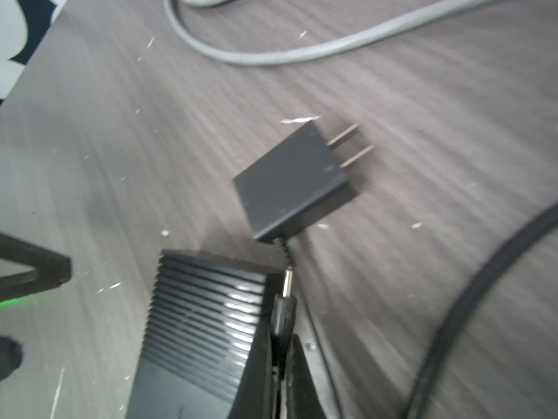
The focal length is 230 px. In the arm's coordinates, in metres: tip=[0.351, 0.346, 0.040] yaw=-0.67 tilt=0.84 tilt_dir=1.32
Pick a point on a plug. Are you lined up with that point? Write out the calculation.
Plug: at (284, 311)
Spot straight below the gripper: (287, 345)
Gap right in the picture ≈ 0.006 m
Gap up in the picture ≈ 0.014 m
Picture right, in the arm's axes = (cos(yaw), sin(yaw)) = (cos(-0.67), sin(-0.67)) = (0.784, -0.621)
Picture up, in the arm's axes = (-sin(yaw), cos(yaw)) = (0.621, 0.784)
Move = gap right × picture right + gap up × picture up = 0.006 × (0.784, -0.621) + 0.014 × (0.621, 0.784) = (0.013, 0.007) m
Target = tip + move = (0.351, 0.346) + (0.013, 0.007) = (0.364, 0.353) m
Distance to move = √(0.013² + 0.007²) = 0.015 m
Lined up (within 0.02 m)? 0.015 < 0.02, so yes
